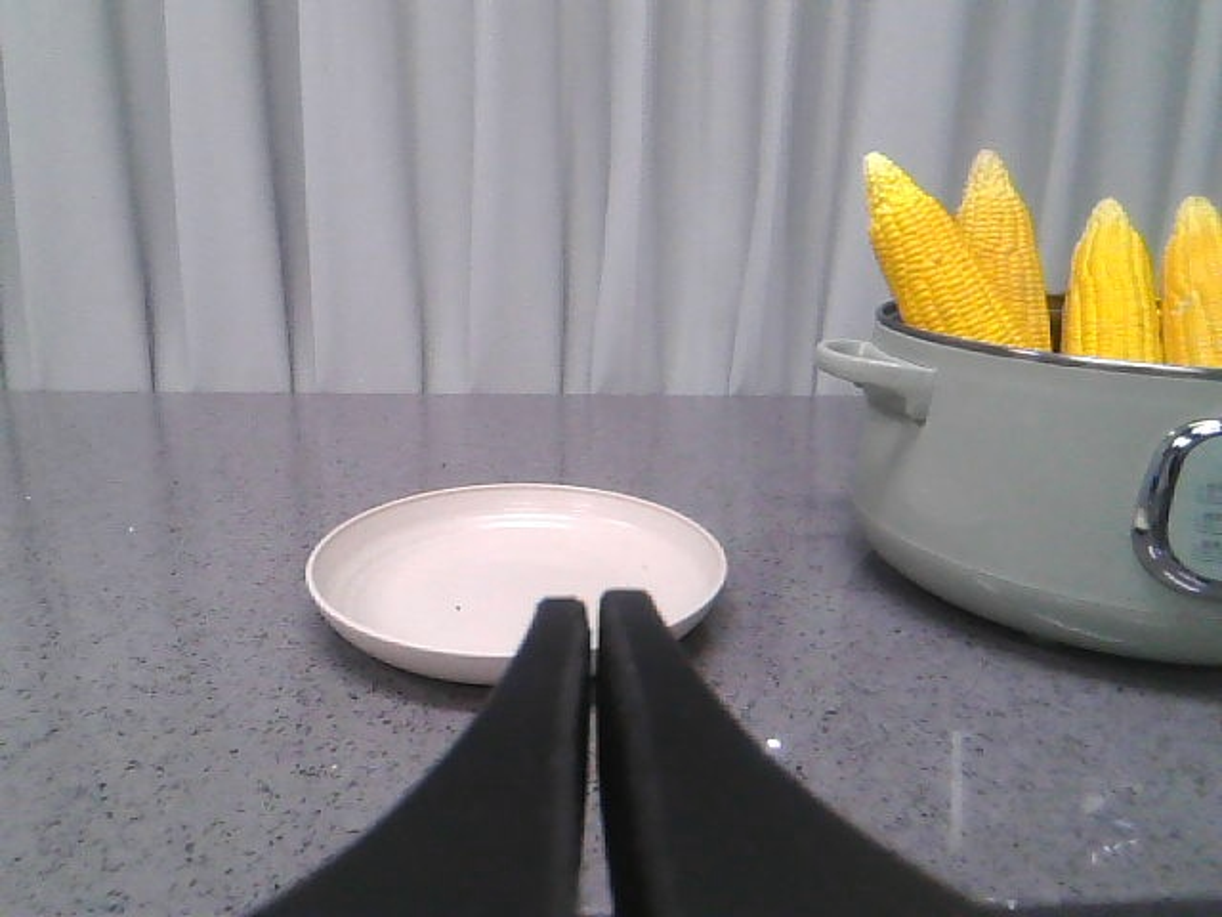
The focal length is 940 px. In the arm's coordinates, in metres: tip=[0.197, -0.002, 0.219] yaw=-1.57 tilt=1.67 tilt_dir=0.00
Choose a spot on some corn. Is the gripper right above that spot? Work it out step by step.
Corn: at (955, 251)
Going straight down, the gripper lands: below the image
Gap right in the image ≈ 0.187 m
Gap up in the image ≈ 0.365 m
Image right, in the arm's axes = (cos(yaw), sin(yaw)) = (cos(-1.57), sin(-1.57)) = (0.001, -1.000)
Image up, in the arm's axes = (-sin(yaw), cos(yaw)) = (1.000, 0.001)
Move = gap right × image right + gap up × image up = 0.187 × (0.001, -1.000) + 0.365 × (1.000, 0.001) = (0.365, -0.187) m
New position = tip + move = (0.197, -0.002) + (0.365, -0.187) = (0.562, -0.189) m
Distance to move = √(0.365² + (-0.187)²) = 0.410 m
Lined up (within 0.02 m)? 0.410 ≥ 0.02, so no
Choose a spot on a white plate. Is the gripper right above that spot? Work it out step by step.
White plate: at (518, 575)
Going straight down, the gripper lands: below the image
Gap right in the image ≈ -0.027 m
Gap up in the image ≈ 0.325 m
Image right, in the arm's axes = (cos(yaw), sin(yaw)) = (cos(-1.57), sin(-1.57)) = (0.001, -1.000)
Image up, in the arm's axes = (-sin(yaw), cos(yaw)) = (1.000, 0.001)
Move = gap right × image right + gap up × image up = -0.027 × (0.001, -1.000) + 0.325 × (1.000, 0.001) = (0.325, 0.027) m
New position = tip + move = (0.197, -0.002) + (0.325, 0.027) = (0.522, 0.025) m
Distance to move = √(0.325² + 0.027²) = 0.326 m
Lined up (within 0.02 m)? 0.326 ≥ 0.02, so no
